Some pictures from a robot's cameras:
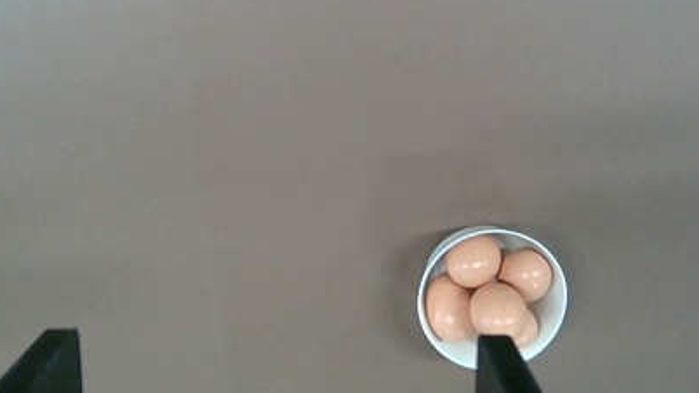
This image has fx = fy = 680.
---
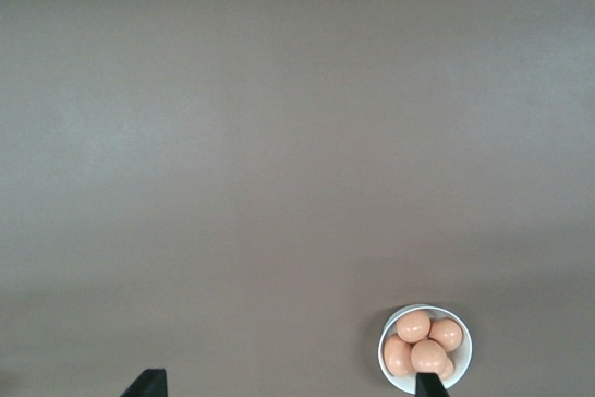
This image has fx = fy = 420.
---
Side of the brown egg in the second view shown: right.
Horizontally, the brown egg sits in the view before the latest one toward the right.
